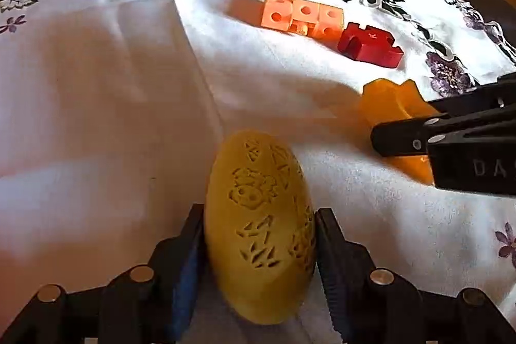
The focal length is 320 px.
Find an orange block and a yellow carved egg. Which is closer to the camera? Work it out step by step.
Orange block: pixel (392, 96), depth ≈ 16.4 cm
Yellow carved egg: pixel (258, 226), depth ≈ 9.2 cm
Compare the depths: 9.2 < 16.4
Answer: yellow carved egg
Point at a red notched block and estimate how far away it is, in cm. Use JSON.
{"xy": [370, 44], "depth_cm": 21.2}
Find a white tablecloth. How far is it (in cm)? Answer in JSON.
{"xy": [83, 102], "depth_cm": 14.9}
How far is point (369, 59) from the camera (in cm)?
21.7
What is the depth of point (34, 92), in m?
0.147
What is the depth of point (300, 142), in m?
0.160
